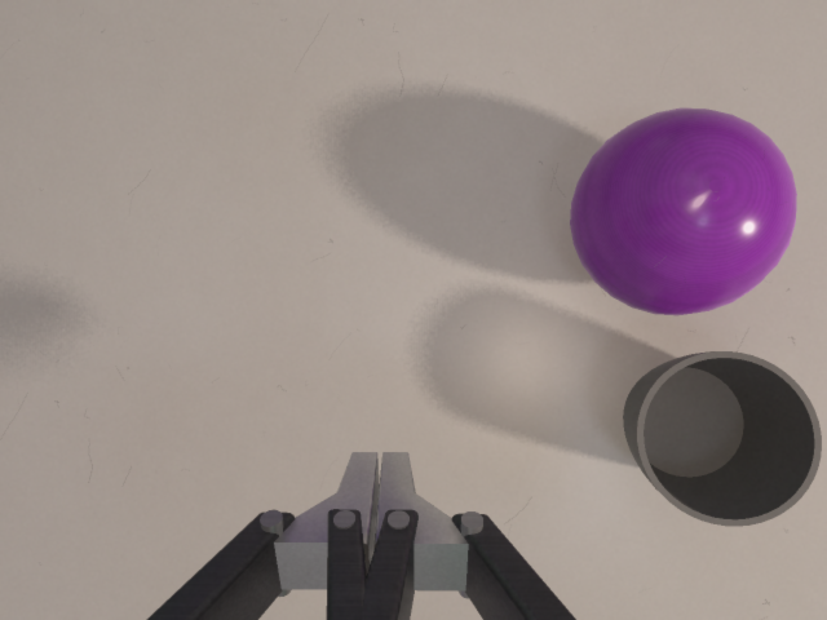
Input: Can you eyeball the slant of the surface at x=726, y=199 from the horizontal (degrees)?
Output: ~10 degrees
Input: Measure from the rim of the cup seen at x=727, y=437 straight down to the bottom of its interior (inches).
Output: ~1.4 inches
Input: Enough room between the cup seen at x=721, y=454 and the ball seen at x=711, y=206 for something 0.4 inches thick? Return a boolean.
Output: true
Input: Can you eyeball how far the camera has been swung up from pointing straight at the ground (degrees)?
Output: ~9 degrees
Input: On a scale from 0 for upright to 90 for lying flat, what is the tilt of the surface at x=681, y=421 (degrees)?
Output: ~90 degrees
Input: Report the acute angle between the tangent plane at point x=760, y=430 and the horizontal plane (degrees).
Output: ~80 degrees
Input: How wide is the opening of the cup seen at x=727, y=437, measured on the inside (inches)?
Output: ~1.9 inches
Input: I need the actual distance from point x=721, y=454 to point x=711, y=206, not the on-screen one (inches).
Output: ~4.0 inches
